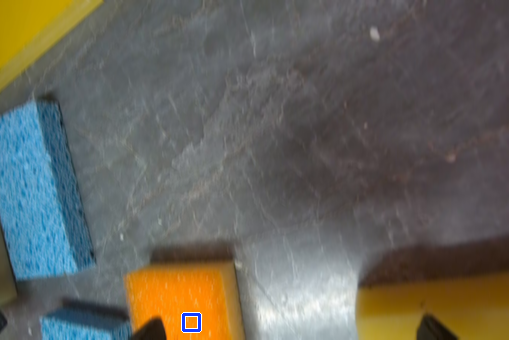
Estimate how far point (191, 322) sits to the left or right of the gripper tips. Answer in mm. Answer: 54mm to the left.
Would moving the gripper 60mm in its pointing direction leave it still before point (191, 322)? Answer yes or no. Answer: no
